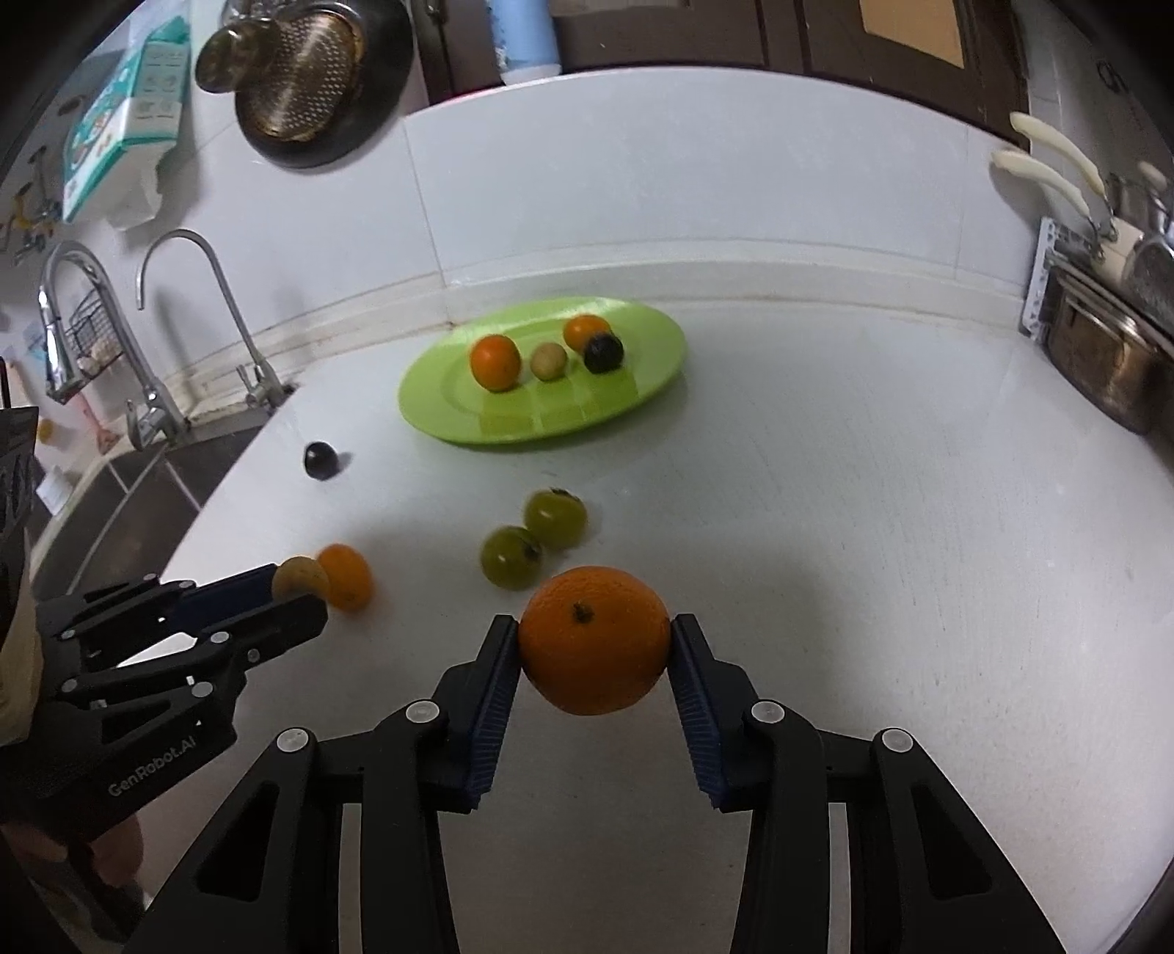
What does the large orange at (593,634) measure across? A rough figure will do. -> 37 mm
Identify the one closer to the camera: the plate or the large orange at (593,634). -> The large orange
